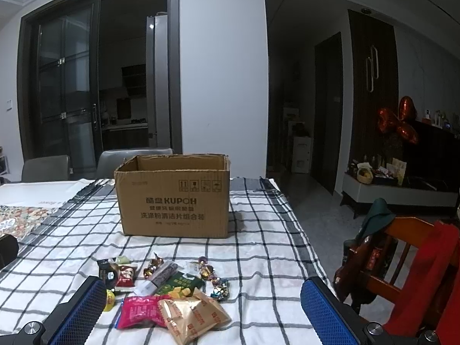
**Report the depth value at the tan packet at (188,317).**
27.1 cm

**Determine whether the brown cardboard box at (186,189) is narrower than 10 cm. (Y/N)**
N

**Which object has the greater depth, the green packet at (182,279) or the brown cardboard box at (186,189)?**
the brown cardboard box

